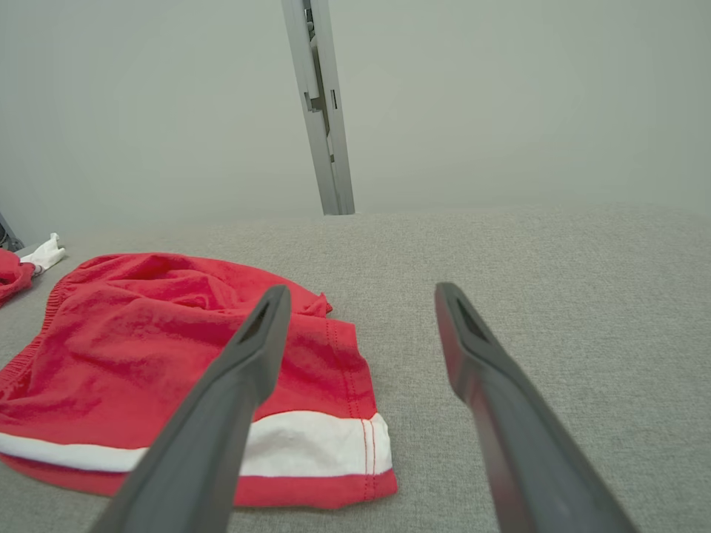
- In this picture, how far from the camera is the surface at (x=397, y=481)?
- Estimated at 208 mm.
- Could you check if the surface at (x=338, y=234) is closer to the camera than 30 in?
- Yes.
